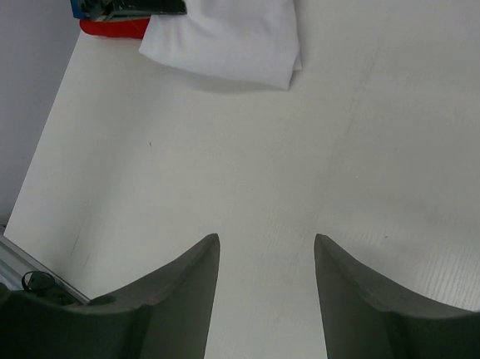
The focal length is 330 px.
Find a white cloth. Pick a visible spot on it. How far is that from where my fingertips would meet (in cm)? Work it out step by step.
Where the fingertips would meet: pixel (264, 242), depth ≈ 14.9 cm
White cloth: pixel (230, 39), depth ≈ 39.8 cm
Ahead = object depth - fingertip depth = 39.8 - 14.9 = 24.9 cm
Right of the fingertips ≈ -4.4 cm
Down from the fingertips ≈ -22.0 cm
Total distance = sqrt(ahead^2 + right^2 + down^2) = sqrt(24.9^2 + (-4.4)^2 + (-22.0)^2) = 33.5 cm
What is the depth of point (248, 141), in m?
0.45
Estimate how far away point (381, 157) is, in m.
0.37
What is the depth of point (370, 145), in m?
0.38
